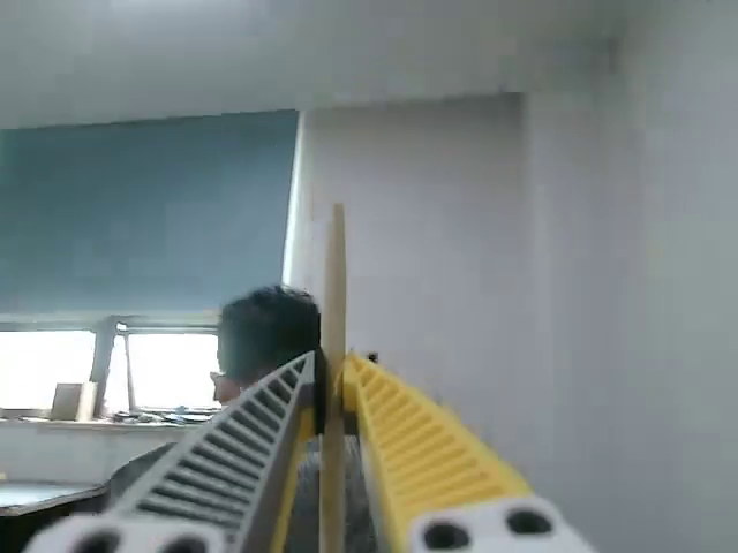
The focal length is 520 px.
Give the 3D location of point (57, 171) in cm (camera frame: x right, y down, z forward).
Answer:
(-125.5, -41.5, 220.5)

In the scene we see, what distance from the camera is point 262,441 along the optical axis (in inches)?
3.76

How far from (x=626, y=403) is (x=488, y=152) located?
37.92 inches

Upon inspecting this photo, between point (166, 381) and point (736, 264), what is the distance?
1.84 metres

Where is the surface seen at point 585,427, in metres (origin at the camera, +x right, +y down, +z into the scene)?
(0.684, 0.473, 1.577)

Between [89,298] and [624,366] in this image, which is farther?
[89,298]

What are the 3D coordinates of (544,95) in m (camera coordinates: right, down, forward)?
(0.676, -0.630, 1.892)

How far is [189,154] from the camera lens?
2.13m

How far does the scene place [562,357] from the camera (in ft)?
5.45

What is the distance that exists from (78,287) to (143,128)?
0.70m

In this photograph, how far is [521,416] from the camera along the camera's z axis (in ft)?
5.57

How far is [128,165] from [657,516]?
2.15 m

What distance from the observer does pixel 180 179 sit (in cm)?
211.0

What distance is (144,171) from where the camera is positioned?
214.3cm

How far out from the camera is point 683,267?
1.24m

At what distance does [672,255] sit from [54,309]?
210.4 centimetres

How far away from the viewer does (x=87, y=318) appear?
2.02 m

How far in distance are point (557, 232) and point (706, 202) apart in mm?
579

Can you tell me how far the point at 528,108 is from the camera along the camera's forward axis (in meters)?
1.93

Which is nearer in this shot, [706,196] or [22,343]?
[706,196]
